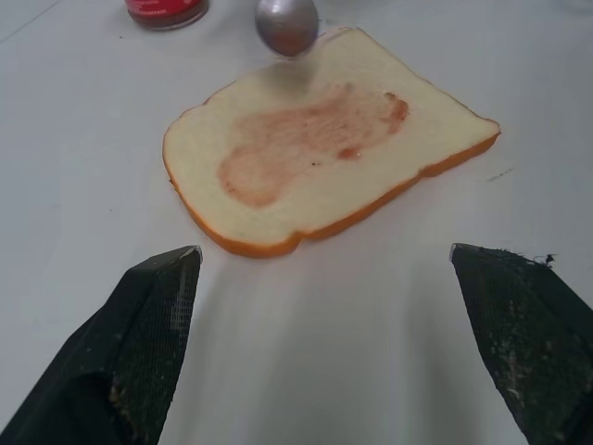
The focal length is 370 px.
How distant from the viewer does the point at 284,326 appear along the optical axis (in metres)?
0.14

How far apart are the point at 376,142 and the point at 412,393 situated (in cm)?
10.7

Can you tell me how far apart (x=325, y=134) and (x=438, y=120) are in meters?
0.05

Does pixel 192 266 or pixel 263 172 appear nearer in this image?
pixel 192 266

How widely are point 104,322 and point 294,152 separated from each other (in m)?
0.12

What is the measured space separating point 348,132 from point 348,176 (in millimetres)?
27

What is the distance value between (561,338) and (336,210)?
9.9cm

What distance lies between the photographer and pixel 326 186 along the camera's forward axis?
160mm

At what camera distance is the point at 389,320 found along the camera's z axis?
13.5 centimetres

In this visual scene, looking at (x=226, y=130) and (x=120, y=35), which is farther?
(x=120, y=35)

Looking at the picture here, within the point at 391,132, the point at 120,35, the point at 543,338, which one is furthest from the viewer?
the point at 120,35

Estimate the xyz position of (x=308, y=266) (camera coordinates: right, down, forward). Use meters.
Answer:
(0.005, 0.017, 0.151)

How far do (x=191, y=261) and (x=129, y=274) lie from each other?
0.02m

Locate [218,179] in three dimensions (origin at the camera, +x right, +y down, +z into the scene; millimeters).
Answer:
(-35, -21, 166)

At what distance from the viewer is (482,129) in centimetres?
16.7

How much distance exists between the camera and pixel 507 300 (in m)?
0.07

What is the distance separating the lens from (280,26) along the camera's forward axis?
160 millimetres

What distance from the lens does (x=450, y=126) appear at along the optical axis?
0.557ft

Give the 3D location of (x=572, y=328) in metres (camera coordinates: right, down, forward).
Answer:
(0.046, 0.017, 0.059)

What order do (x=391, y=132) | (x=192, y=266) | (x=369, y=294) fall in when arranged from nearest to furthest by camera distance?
(x=192, y=266) → (x=369, y=294) → (x=391, y=132)

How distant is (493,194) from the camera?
0.532 feet

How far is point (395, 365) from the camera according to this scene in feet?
0.41

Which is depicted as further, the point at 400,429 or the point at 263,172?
the point at 263,172
